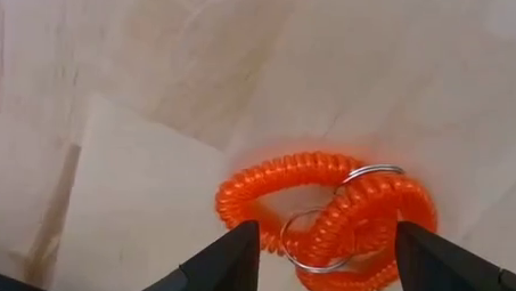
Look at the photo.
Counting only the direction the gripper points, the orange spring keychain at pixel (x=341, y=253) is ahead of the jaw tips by 1.9cm.
